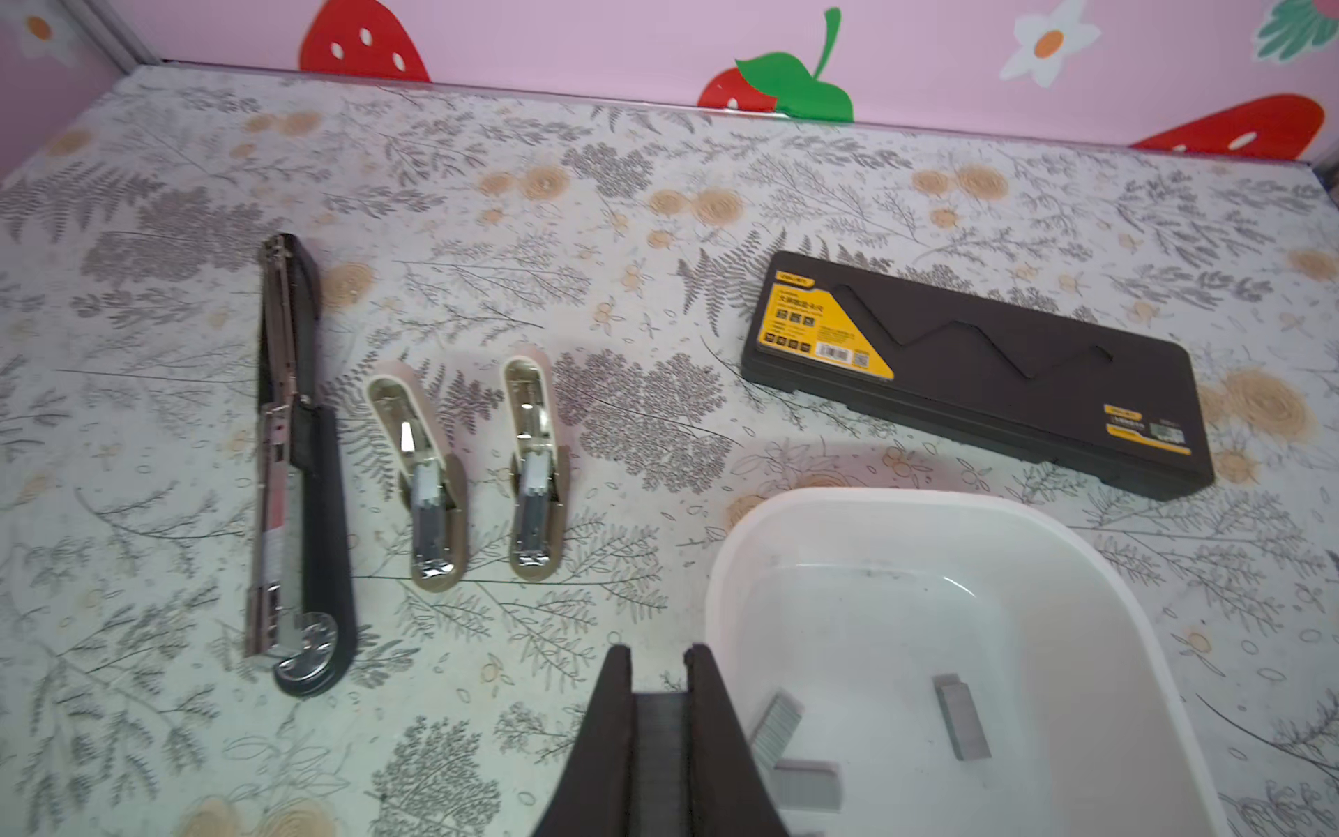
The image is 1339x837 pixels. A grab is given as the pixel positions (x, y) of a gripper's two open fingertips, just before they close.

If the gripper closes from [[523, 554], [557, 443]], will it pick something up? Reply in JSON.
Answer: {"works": false, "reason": "too_narrow"}

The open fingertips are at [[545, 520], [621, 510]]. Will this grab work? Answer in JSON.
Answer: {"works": false, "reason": "finger_hits_object"}

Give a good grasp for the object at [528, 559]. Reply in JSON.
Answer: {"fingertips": [[496, 418], [575, 407]]}

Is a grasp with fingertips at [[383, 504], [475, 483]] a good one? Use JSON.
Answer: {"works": true}

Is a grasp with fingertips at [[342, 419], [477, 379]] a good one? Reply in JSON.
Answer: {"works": true}

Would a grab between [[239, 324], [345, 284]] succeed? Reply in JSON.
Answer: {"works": false, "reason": "off_balance"}

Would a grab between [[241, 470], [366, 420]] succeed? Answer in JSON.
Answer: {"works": true}

